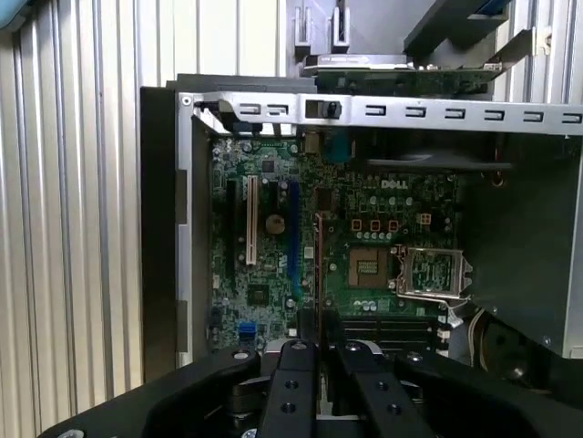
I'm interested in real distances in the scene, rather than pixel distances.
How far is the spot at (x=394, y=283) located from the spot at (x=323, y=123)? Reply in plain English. Around 0.222 meters, point to point.
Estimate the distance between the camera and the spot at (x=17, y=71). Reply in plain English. 0.356 meters from the camera.
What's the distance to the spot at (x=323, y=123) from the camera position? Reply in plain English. The depth is 0.198 meters.
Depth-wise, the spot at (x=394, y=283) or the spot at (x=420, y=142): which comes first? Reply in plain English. I'd say the spot at (x=420, y=142).
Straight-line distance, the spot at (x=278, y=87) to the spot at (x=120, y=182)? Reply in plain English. That's roughly 0.220 meters.
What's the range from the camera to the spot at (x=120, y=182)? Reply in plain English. The spot at (x=120, y=182) sits about 0.366 meters away.
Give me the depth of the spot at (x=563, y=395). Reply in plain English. It's roughly 0.349 meters from the lens.
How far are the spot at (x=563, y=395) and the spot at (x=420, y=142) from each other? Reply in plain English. roughly 0.317 meters
